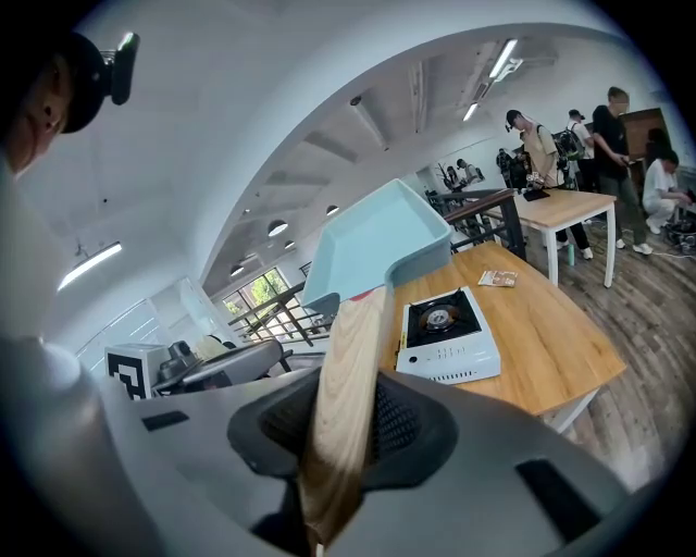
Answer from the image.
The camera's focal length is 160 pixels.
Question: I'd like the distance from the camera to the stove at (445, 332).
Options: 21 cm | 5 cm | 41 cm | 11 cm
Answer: 41 cm

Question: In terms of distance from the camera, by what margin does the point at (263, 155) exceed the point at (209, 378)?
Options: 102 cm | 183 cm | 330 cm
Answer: 102 cm

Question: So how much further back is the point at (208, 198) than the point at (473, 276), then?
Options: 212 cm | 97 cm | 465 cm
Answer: 97 cm

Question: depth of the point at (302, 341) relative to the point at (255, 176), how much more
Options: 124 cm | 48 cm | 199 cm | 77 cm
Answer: 124 cm

